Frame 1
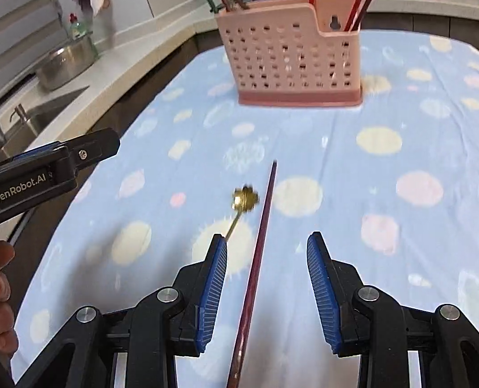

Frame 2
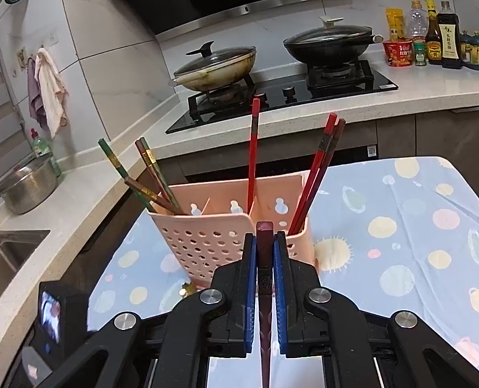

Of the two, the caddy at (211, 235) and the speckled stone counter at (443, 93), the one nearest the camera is the caddy.
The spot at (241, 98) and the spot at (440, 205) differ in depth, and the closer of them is the spot at (440, 205).
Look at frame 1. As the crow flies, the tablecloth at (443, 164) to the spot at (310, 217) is 157 mm.
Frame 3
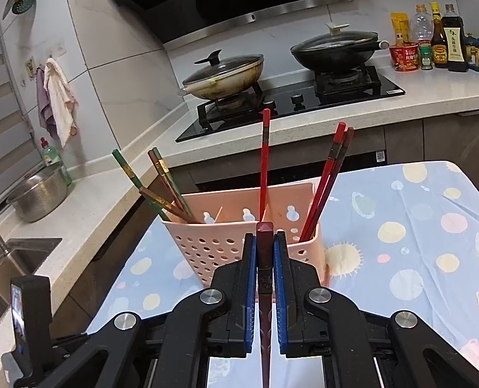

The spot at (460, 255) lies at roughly 287 mm from the camera.
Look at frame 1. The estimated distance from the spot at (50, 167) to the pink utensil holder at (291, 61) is 305 mm.
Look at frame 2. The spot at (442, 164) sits 438 mm from the camera.
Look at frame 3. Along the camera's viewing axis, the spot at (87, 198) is 766 mm out.
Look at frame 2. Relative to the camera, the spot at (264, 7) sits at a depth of 963 mm.
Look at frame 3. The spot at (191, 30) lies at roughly 1070 mm from the camera.
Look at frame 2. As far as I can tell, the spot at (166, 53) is 1208 mm from the camera.
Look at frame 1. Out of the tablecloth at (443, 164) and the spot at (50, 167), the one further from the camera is the tablecloth at (443, 164).
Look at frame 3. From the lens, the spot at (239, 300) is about 80 mm away.
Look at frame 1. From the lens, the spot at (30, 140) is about 702 mm away.
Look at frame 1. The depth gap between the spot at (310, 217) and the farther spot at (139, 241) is 37 mm.
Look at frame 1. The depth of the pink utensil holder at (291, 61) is 319 mm.
